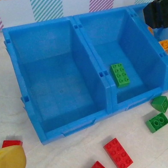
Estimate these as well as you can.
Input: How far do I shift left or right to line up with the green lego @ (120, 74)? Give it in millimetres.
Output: right: 35
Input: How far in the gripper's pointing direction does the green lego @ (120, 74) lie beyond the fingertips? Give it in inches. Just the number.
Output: 13.8
